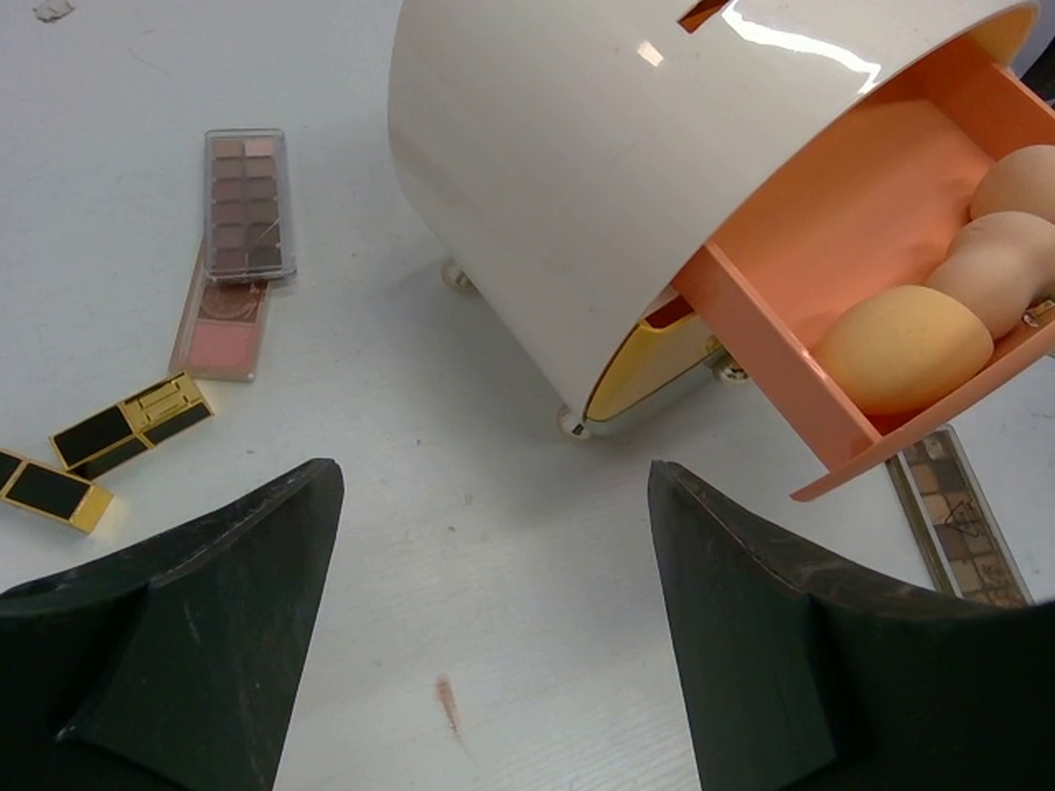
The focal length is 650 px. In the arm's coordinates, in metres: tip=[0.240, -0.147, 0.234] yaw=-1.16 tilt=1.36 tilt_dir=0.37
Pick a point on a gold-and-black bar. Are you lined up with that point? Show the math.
Gold-and-black bar: at (140, 421)
Spot straight below the gripper: (432, 618)
Gap right in the image ≈ -0.162 m
Gap up in the image ≈ 0.092 m
Image right, in the arm's axes = (cos(yaw), sin(yaw)) = (cos(-1.16), sin(-1.16)) = (0.399, -0.917)
Image up, in the arm's axes = (-sin(yaw), cos(yaw)) = (0.917, 0.399)
Move = gap right × image right + gap up × image up = -0.162 × (0.399, -0.917) + 0.092 × (0.917, 0.399) = (0.020, 0.185) m
Target = tip + move = (0.240, -0.147) + (0.020, 0.185) = (0.260, 0.038) m
Length of the move = √(0.020² + 0.185²) = 0.186 m
Lined up (within 0.02 m)? 0.186 ≥ 0.02, so no
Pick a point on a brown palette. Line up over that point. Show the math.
Brown palette: at (248, 229)
Spot straight below the gripper: (432, 618)
Gap right in the image ≈ -0.131 m
Gap up in the image ≈ 0.226 m
Image right, in the arm's axes = (cos(yaw), sin(yaw)) = (cos(-1.16), sin(-1.16)) = (0.399, -0.917)
Image up, in the arm's axes = (-sin(yaw), cos(yaw)) = (0.917, 0.399)
Move = gap right × image right + gap up × image up = -0.131 × (0.399, -0.917) + 0.226 × (0.917, 0.399) = (0.155, 0.210) m
Target = tip + move = (0.240, -0.147) + (0.155, 0.210) = (0.395, 0.063) m
Length of the move = √(0.155² + 0.210²) = 0.261 m
Lined up already (within 0.02 m)? 0.261 ≥ 0.02, so no
